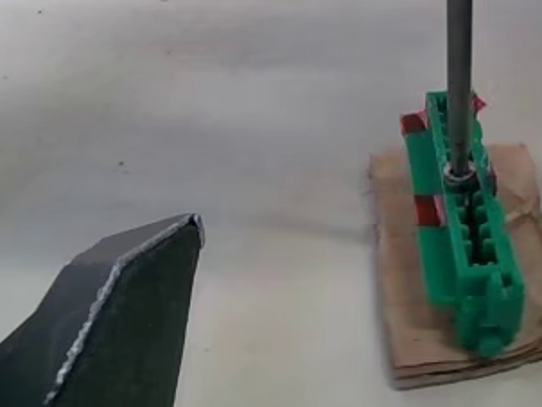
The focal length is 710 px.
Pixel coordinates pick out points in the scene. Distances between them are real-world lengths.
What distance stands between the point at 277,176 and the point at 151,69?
0.051 metres

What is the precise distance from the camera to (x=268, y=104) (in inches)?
5.99

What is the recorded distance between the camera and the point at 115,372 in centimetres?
7.3

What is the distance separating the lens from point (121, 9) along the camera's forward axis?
0.191 meters

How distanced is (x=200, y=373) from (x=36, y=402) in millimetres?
44

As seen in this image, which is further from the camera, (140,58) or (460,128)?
(140,58)

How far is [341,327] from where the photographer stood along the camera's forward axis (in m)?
0.107

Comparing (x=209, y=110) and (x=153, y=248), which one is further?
(x=209, y=110)

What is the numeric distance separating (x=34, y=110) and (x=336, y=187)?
0.230 feet

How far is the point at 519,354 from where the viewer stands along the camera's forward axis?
0.098 m

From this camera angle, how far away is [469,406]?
9.5 cm

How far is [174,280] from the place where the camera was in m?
0.092

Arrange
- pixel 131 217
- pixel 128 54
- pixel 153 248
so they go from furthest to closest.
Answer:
pixel 128 54 → pixel 131 217 → pixel 153 248

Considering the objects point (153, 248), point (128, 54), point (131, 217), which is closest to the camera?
point (153, 248)

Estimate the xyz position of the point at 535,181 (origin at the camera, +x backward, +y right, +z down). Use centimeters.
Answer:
(-12.3, 4.8, -0.4)

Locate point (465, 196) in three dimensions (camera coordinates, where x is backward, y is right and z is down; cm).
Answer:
(-10.7, 3.0, -0.1)

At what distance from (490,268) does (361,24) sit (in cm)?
9.6

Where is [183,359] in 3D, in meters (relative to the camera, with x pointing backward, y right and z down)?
(-0.107, -0.012, 0.023)

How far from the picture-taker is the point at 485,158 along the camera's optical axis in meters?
0.112

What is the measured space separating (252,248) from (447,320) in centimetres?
3.6

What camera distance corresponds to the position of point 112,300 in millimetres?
74

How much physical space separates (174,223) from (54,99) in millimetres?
80
